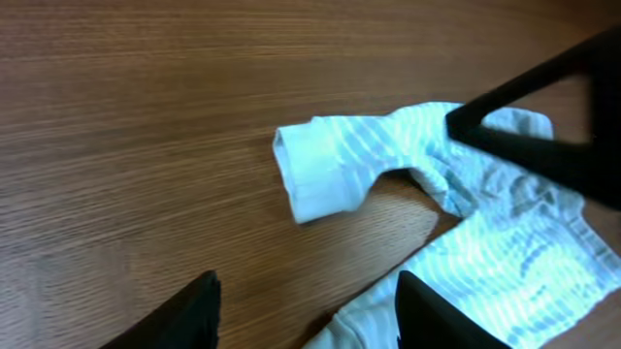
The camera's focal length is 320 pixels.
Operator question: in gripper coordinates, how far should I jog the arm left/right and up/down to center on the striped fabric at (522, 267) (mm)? right 172 mm, down 106 mm
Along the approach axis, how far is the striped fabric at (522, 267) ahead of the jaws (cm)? 12.4 cm
